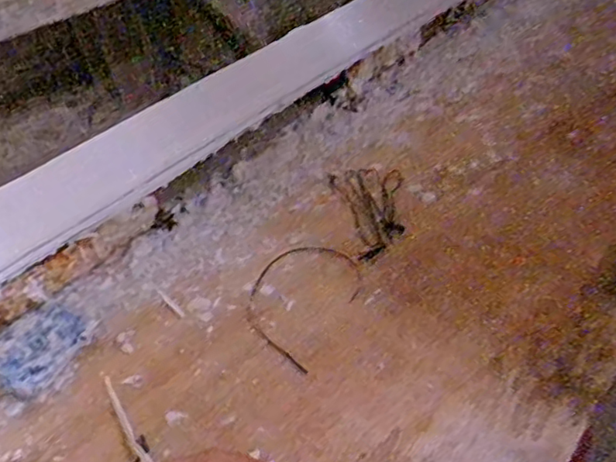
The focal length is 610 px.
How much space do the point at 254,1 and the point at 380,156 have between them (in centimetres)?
109.3

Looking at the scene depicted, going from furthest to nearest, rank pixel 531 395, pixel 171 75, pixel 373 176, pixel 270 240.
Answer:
pixel 171 75, pixel 373 176, pixel 270 240, pixel 531 395

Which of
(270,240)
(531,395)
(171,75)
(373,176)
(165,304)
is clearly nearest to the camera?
(531,395)

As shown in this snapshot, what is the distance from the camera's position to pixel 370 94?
0.874 meters

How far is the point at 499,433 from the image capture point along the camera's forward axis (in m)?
0.470

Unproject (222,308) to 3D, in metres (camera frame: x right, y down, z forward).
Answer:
(-0.081, 0.073, 0.577)

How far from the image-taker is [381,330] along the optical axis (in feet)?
1.836

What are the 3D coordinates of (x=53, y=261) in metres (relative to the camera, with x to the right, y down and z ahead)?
(-0.242, 0.029, 0.573)

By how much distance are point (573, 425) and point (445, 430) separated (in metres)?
0.095

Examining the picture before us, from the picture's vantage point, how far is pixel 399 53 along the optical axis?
3.099 ft

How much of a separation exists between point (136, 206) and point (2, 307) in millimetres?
159

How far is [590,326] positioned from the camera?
0.536 meters

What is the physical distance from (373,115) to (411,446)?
0.490 m

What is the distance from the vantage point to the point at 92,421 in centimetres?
48.7

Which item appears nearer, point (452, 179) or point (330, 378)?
point (330, 378)

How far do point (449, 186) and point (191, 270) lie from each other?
31.6 centimetres

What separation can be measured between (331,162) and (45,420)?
428 millimetres

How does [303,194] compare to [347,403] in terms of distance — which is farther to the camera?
[303,194]

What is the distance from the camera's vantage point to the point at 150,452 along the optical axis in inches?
18.21

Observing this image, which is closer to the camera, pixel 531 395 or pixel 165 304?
pixel 531 395

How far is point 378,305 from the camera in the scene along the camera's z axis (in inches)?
22.98

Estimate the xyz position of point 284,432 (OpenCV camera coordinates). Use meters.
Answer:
(-0.018, 0.158, 0.476)

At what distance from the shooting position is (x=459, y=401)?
1.630 ft
